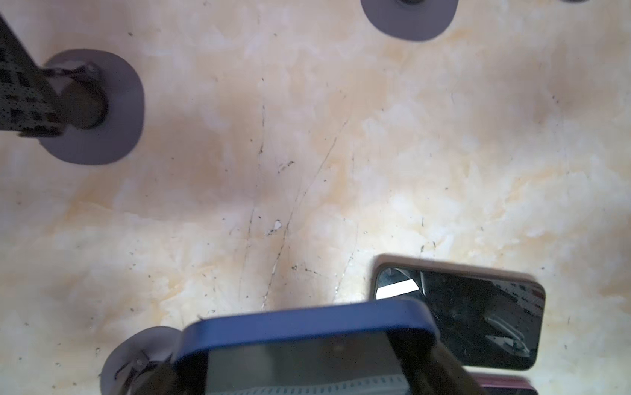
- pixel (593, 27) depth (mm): 223
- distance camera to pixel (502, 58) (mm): 217
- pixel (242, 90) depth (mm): 202
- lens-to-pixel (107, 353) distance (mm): 198
